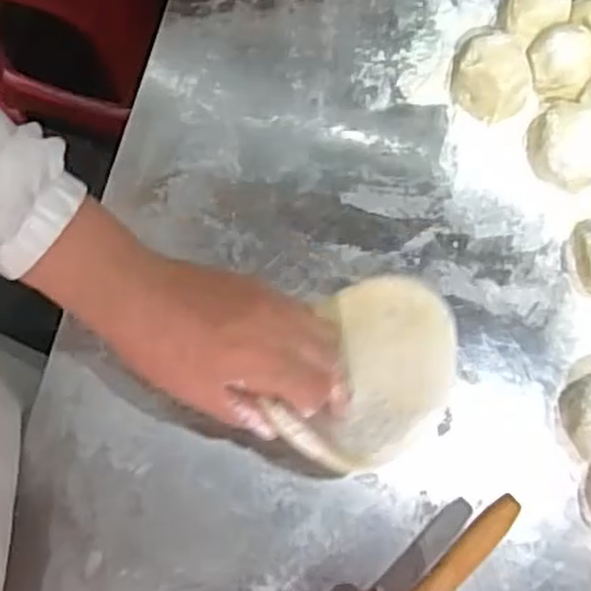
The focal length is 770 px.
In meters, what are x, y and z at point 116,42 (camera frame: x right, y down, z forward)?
(-0.257, -0.363, 1.099)

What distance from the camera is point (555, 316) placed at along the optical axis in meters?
0.544

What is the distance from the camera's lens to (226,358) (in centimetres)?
40.3

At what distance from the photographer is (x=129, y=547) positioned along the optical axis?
0.515 m

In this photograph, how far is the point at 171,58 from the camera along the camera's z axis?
0.602m

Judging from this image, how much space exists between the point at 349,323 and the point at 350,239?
10.0 cm

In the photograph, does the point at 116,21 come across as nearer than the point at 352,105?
No

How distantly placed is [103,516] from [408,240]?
28.4cm

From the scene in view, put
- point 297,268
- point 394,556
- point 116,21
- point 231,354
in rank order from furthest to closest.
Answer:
point 116,21 → point 297,268 → point 394,556 → point 231,354

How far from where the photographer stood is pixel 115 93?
117.8 centimetres

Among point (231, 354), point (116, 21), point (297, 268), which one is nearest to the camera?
point (231, 354)

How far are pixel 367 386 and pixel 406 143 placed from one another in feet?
0.675

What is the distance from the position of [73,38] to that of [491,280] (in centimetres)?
81.1

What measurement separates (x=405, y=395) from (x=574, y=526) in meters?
0.162

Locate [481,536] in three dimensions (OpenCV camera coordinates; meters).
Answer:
(0.106, 0.137, 0.437)

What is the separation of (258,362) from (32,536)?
222 mm

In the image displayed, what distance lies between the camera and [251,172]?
580mm

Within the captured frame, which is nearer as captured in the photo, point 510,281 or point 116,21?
point 510,281

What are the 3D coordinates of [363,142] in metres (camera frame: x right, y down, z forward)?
(0.052, -0.117, 0.580)

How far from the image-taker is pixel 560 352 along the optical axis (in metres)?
0.538

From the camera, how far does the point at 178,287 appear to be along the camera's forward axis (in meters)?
0.416

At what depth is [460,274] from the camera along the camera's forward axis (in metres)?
0.555

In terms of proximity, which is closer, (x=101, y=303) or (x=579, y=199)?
(x=101, y=303)
